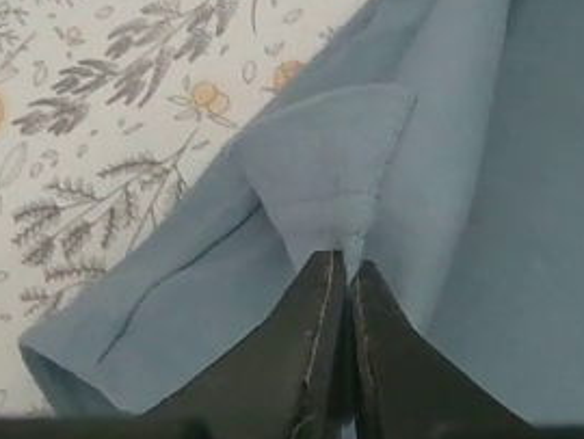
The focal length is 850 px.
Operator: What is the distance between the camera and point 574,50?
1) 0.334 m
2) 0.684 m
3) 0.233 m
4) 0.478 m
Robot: 1
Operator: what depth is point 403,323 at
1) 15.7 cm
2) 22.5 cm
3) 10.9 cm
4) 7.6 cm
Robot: 3
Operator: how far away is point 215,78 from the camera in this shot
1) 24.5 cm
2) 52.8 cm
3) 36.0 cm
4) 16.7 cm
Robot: 3
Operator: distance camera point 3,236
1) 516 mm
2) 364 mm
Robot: 2
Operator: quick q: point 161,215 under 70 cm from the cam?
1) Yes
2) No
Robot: 1
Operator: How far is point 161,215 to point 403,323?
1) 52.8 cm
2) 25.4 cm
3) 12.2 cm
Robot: 2
